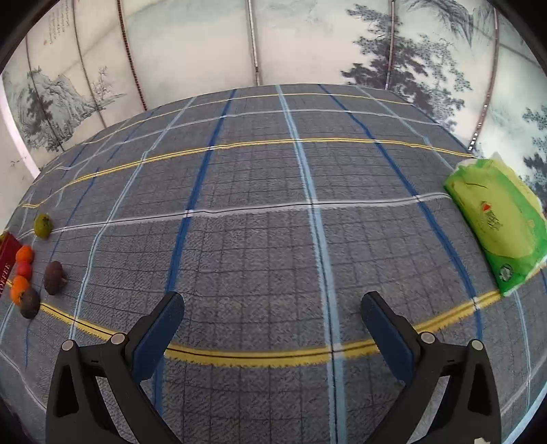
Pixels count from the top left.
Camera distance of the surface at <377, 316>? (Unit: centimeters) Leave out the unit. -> 8.5
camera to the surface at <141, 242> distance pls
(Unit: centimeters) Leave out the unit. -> 15.5
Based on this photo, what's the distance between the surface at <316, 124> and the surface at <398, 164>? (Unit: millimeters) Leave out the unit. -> 127
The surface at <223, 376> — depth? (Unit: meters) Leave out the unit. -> 0.093
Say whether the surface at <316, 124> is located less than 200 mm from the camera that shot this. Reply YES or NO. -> NO
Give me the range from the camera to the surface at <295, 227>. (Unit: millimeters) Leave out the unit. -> 152
